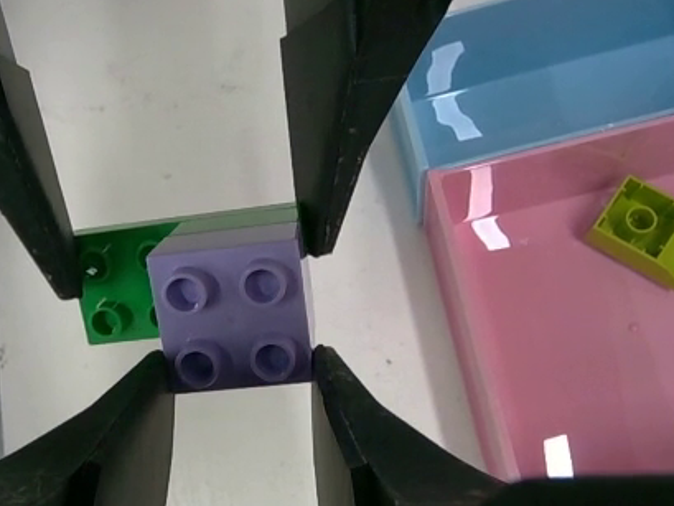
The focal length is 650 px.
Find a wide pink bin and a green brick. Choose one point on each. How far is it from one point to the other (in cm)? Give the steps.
Wide pink bin: at (602, 373), depth ≈ 30.6 cm
Green brick: at (646, 229), depth ≈ 29.7 cm
Difference in the image plane ≈ 6.9 cm
Depth difference = 30.6 - 29.7 = 0.9 cm
Straight-line distance = sqrt(difference in the image plane^2 + depth difference^2) = sqrt(6.9^2 + 0.9^2) = 7.0 cm
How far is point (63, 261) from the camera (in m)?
0.152
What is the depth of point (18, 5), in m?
0.432
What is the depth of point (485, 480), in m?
0.075
